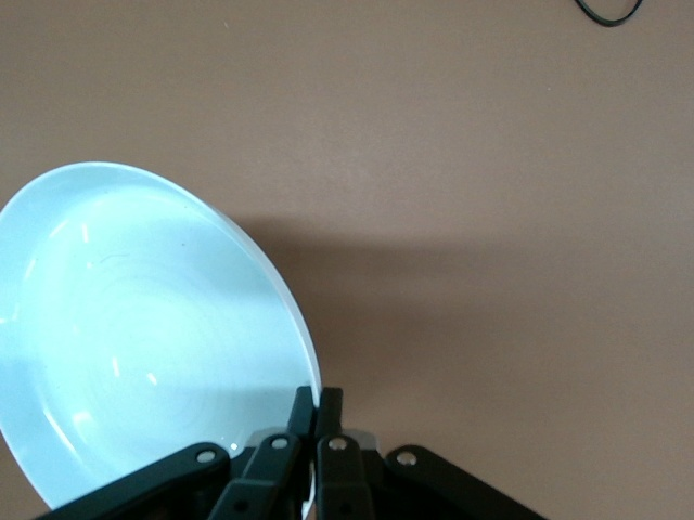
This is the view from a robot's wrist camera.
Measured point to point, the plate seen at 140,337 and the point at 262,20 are 29.1 cm apart.
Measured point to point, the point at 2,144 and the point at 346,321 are 34.4 cm apart.
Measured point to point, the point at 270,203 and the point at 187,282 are 20.6 cm apart.
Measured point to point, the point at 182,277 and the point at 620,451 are 43.4 cm apart.
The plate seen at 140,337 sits 18.7 cm from the camera.
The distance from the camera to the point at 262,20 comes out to 35.3 cm.
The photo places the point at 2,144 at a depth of 36.9 cm.
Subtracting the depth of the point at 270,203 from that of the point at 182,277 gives -19.8 cm.
